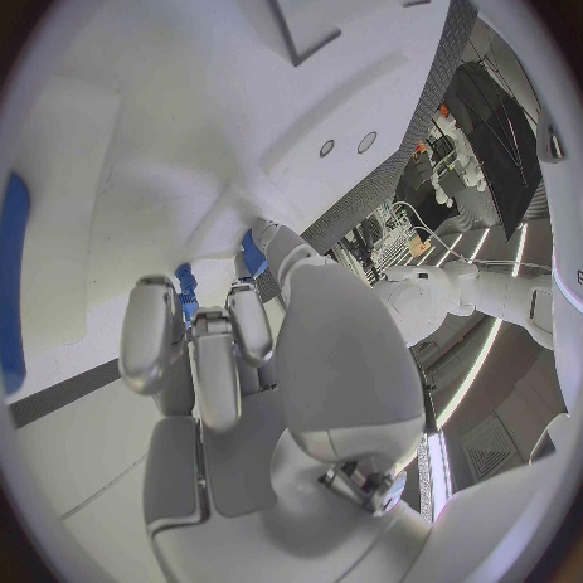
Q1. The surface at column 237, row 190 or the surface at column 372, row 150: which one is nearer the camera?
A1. the surface at column 237, row 190

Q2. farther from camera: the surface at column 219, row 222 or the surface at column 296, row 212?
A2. the surface at column 296, row 212

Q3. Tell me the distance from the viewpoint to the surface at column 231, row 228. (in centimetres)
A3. about 12.4 cm

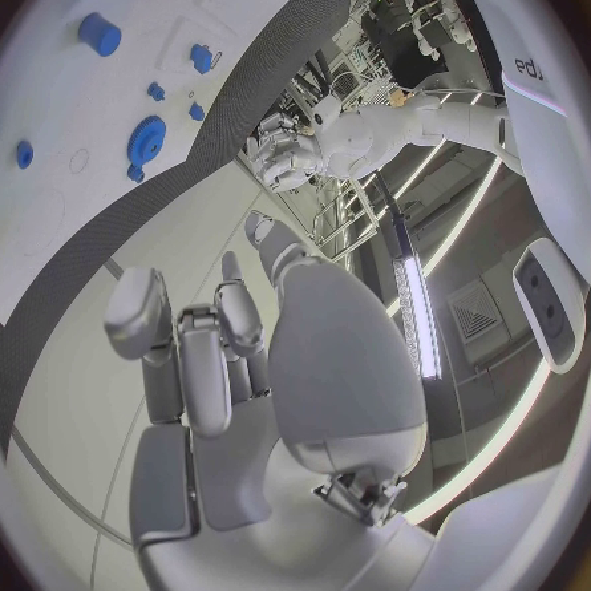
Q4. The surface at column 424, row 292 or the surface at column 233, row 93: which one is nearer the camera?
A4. the surface at column 233, row 93

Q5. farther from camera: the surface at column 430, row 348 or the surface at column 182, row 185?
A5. the surface at column 430, row 348

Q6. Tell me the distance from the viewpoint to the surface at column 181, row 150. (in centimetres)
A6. about 27.3 cm

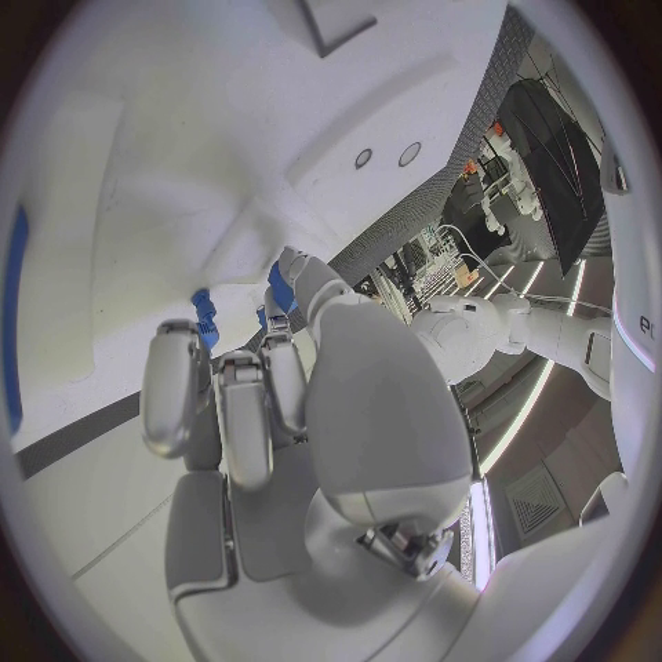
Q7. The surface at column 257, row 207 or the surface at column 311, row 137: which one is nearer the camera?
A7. the surface at column 311, row 137

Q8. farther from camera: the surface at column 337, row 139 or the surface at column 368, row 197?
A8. the surface at column 368, row 197

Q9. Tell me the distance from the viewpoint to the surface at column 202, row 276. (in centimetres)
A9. about 10.5 cm

